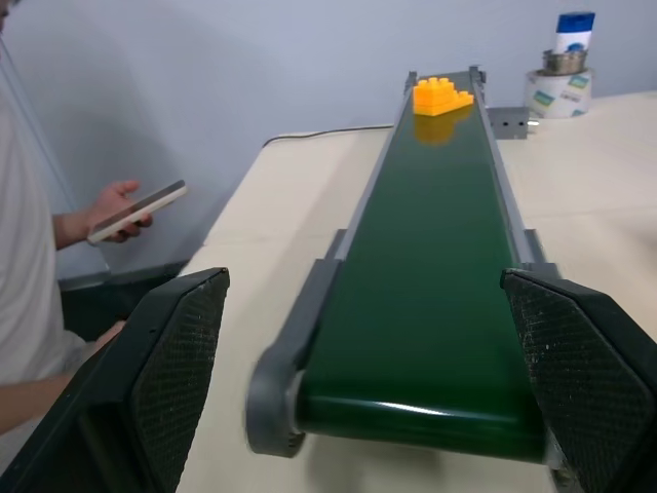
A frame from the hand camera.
depth of the point at (399, 198):
23 cm
depth of the belt at (432, 266):
17 cm
depth of the block at (440, 97):
40 cm
depth of the point at (219, 255):
37 cm
depth of the point at (335, 276):
18 cm
depth of the point at (412, 106):
44 cm
estimated depth of the point at (574, 445):
7 cm
the point at (155, 318) distance from lens:
7 cm
